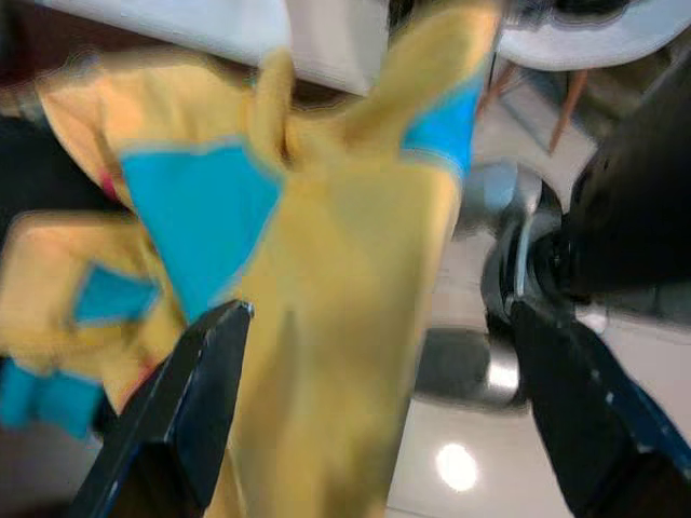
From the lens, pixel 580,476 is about 7.7 cm away.
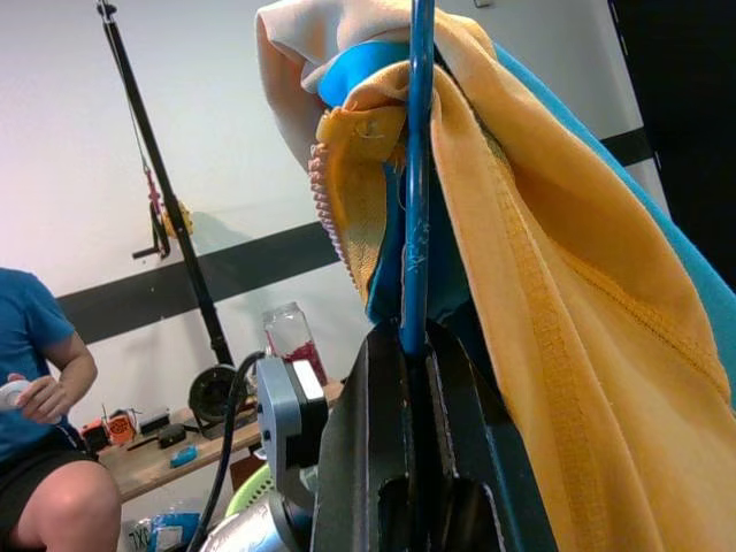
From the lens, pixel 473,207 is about 9.2 cm away.
